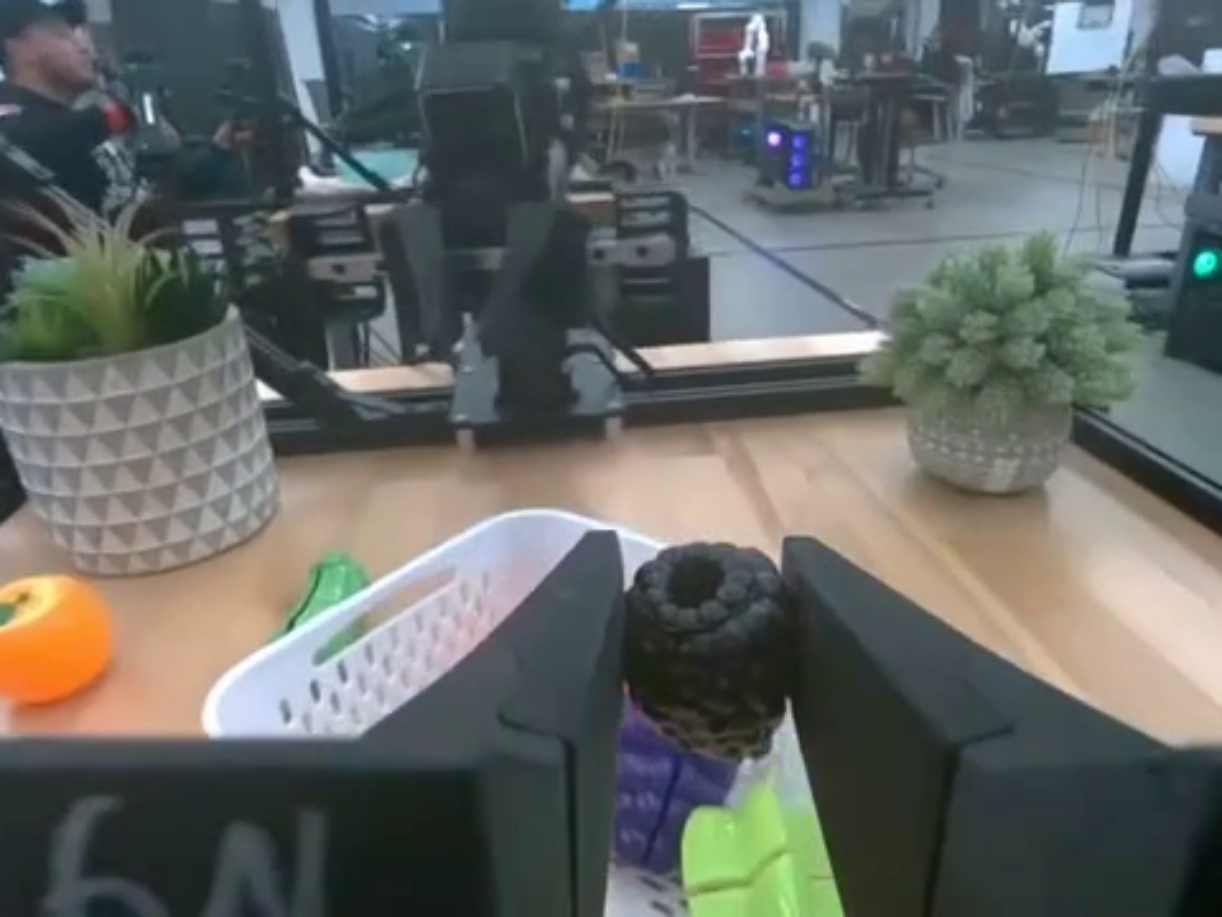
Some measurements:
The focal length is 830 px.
If this image were shown on a transparent display and viewed from its back, is the potted plant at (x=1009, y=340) to the left or right of the dark bumpy berry?

left

If this photo were mirrored horizontally, which would appear on the right, the dark bumpy berry or the potted plant?

the dark bumpy berry

After rotating the image 180 degrees, would the dark bumpy berry be shown higher than the potted plant?

yes

